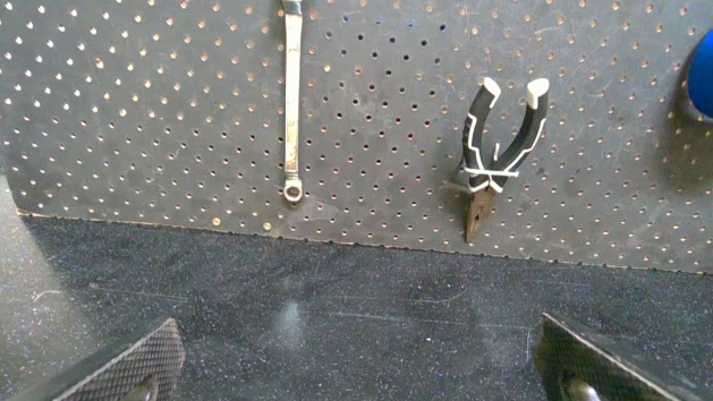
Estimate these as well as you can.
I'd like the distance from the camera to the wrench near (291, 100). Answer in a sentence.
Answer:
Measured from the camera, the wrench near (291, 100) is 12.2 in away.
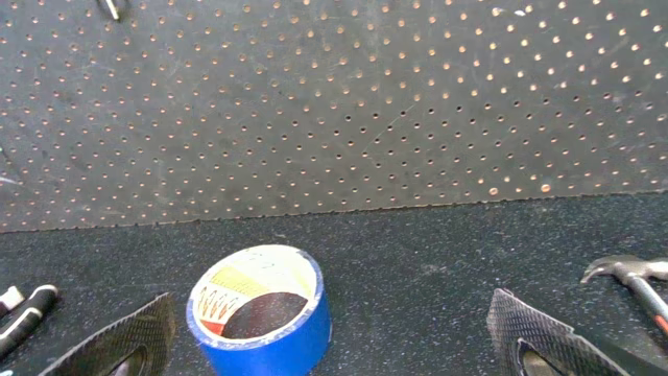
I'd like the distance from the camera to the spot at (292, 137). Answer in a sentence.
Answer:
Measured from the camera, the spot at (292, 137) is 13.2 in away.
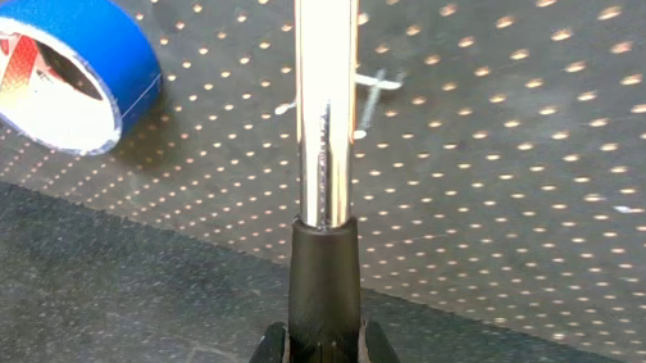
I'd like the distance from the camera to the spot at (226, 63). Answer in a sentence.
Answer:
Measured from the camera, the spot at (226, 63) is 9.9 in away.
